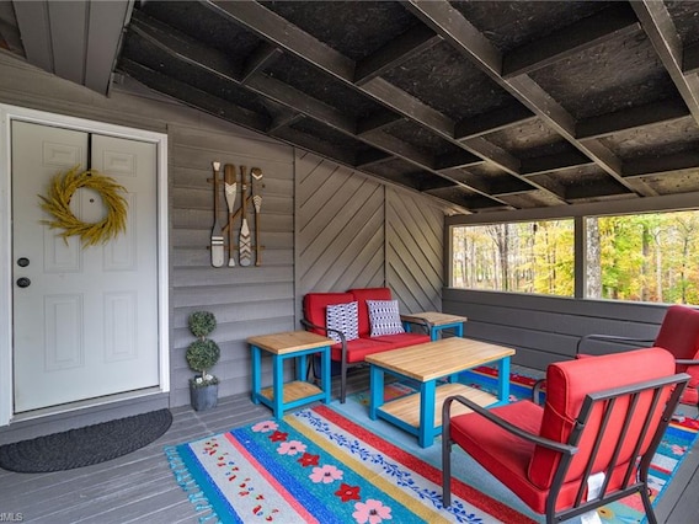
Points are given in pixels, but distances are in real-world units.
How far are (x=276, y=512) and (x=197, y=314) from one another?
1.84 meters

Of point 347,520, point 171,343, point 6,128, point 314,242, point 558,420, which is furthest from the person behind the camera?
point 314,242

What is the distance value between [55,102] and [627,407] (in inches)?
155

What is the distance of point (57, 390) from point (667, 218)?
23.6 ft

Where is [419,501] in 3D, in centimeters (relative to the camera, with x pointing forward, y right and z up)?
(205, 38, -130)

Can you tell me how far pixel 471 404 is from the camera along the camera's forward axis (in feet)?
5.99

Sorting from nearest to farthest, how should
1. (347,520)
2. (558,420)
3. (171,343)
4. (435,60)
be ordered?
(558,420)
(347,520)
(435,60)
(171,343)

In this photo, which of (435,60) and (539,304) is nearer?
(435,60)

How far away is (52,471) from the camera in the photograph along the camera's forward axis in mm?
2387

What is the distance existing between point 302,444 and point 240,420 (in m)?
0.70

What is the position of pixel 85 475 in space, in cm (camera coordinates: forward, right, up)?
(236, -159, -129)

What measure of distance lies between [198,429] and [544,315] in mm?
3791

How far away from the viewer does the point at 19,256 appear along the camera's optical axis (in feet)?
9.13

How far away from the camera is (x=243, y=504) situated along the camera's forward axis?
6.71 feet

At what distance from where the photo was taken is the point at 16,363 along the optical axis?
278 centimetres

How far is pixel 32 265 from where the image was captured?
112 inches

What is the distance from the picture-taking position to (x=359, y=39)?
2.17m

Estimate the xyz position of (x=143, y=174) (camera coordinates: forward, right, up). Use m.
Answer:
(3.27, -1.73, 0.74)

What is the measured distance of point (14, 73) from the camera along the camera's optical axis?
270 centimetres

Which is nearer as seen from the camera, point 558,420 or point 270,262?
point 558,420

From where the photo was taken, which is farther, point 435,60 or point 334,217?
point 334,217

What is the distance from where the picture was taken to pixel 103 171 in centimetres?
309

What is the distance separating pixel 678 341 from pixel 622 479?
69.5 inches
